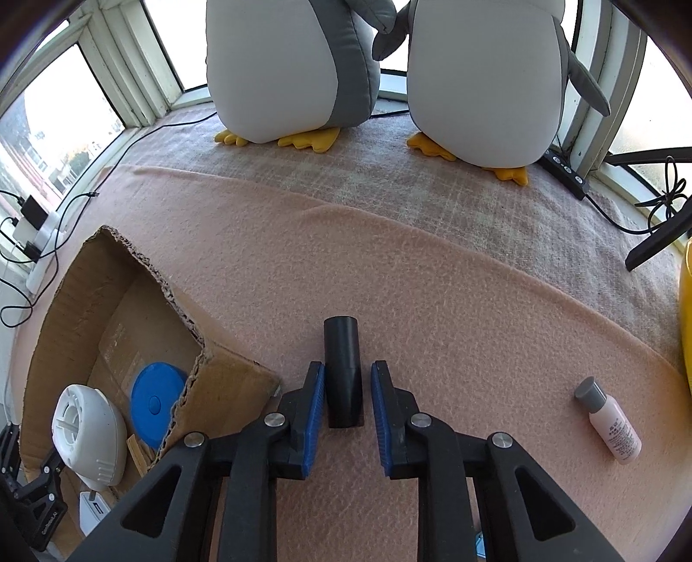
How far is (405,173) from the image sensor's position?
18.4 cm

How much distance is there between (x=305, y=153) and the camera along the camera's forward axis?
0.208 meters

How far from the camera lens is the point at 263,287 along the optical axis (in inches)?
6.10

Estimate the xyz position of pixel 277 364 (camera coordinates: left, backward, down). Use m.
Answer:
(0.037, -0.135, 0.034)

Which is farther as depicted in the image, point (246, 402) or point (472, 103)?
point (472, 103)

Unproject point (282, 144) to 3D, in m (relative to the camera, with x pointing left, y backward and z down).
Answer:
(0.061, -0.214, -0.146)

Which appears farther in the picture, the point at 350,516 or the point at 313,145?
the point at 313,145

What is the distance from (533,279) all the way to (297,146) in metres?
0.215

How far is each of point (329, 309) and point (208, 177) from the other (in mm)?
189

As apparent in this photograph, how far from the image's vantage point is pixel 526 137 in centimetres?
13.1

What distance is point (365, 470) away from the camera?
10.9 cm

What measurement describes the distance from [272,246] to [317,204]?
0.043 metres

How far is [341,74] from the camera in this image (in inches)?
5.98

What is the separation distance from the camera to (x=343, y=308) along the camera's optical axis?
5.64 inches

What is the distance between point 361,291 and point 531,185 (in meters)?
0.172

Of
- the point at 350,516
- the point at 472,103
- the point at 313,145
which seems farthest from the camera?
the point at 313,145

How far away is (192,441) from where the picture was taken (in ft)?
0.210
